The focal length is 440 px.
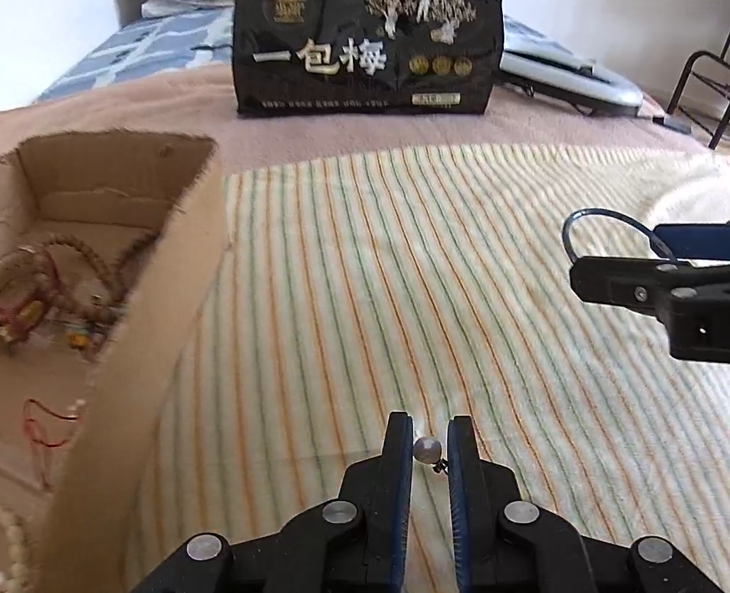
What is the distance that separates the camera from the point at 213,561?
64 millimetres

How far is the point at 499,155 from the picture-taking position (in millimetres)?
317

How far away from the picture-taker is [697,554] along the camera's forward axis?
120mm

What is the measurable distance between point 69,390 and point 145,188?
11.6cm

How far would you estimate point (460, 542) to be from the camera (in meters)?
0.071

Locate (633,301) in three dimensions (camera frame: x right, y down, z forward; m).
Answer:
(0.094, 0.001, 0.133)

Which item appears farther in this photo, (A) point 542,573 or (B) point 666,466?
(B) point 666,466

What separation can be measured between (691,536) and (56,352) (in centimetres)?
30.3

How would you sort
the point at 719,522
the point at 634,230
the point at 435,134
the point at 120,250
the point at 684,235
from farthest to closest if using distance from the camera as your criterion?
the point at 435,134, the point at 634,230, the point at 120,250, the point at 684,235, the point at 719,522

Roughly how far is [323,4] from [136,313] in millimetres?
301

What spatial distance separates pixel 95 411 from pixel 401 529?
3.56 inches

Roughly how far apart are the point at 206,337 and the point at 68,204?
14.7 centimetres

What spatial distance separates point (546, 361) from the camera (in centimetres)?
18.9

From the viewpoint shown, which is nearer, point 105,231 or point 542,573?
point 542,573

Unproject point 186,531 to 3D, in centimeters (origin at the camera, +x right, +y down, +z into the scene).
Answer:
(-6.8, 8.3, 13.3)

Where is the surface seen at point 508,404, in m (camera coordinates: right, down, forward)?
(0.060, 0.046, 0.174)

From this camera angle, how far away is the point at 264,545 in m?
0.073

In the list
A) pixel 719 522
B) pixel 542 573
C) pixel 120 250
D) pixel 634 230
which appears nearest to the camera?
pixel 542 573

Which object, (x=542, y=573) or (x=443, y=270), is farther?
(x=443, y=270)

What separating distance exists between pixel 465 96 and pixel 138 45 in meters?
0.662

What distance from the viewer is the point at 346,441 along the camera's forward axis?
0.527 feet

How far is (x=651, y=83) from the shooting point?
1.638 m

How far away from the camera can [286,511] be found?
0.142 m
